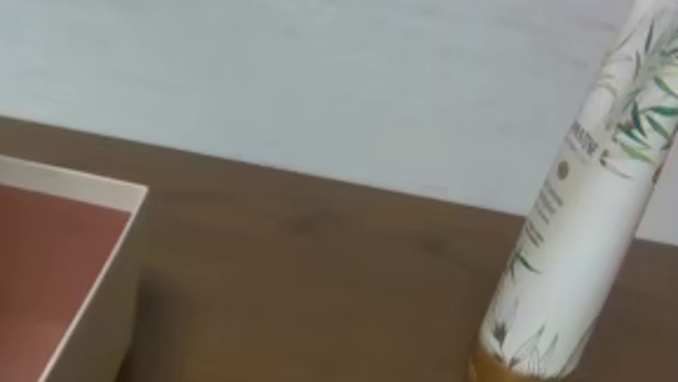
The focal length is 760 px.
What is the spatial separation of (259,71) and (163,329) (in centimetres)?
24.8

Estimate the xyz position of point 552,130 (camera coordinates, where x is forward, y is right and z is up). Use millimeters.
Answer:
(600, 149, 43)

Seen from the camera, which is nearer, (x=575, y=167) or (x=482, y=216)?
(x=575, y=167)

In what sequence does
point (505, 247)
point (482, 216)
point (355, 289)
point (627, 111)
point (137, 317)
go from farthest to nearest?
point (482, 216) → point (505, 247) → point (355, 289) → point (137, 317) → point (627, 111)

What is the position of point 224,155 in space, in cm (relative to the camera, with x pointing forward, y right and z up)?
(61.0, -9.3, 2.8)

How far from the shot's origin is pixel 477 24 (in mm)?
567

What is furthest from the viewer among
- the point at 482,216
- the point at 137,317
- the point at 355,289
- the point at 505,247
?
the point at 482,216

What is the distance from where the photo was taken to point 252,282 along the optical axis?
0.458 meters

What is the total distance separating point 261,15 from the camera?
1.845 feet

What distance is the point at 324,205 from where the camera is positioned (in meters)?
0.574

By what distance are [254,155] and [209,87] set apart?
0.065 metres

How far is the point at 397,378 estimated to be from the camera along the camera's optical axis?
40.5 centimetres

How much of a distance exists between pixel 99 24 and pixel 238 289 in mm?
251

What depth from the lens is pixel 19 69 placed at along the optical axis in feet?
1.897

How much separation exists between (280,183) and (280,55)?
0.317 ft

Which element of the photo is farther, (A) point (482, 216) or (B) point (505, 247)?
(A) point (482, 216)

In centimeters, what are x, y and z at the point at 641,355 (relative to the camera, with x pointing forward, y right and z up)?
(48.6, 17.3, -9.8)

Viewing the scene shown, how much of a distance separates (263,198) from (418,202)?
0.124 meters

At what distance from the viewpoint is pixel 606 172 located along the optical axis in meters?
0.348

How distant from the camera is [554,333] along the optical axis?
376 mm

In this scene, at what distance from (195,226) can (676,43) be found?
29.2 centimetres

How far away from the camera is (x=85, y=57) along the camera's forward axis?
57.5 cm

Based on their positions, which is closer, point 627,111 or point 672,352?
point 627,111
